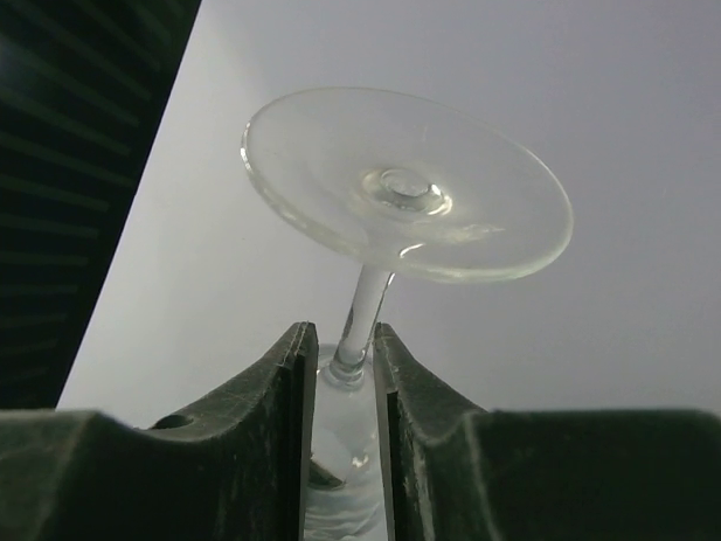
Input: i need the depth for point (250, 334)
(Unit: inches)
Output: 24.4 inches
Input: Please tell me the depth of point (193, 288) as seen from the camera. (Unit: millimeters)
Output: 630 millimeters
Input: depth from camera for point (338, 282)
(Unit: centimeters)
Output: 60.3 centimeters
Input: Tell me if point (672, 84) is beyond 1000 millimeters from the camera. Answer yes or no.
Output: No
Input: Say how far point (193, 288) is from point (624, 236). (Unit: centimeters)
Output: 56.8 centimeters
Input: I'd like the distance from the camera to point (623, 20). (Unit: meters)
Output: 0.568 meters
